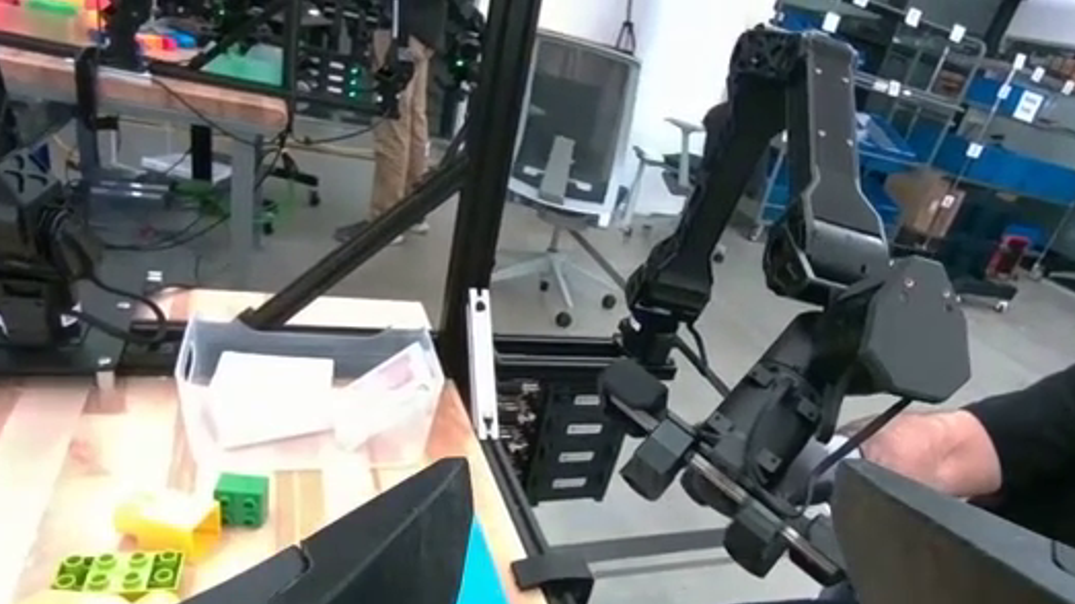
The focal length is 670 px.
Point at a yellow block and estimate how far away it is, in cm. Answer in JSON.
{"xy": [169, 520], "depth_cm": 42.8}
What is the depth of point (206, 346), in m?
0.568
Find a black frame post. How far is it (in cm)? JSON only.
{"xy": [510, 72], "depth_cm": 57.9}
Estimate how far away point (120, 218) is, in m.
2.360
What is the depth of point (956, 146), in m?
4.917
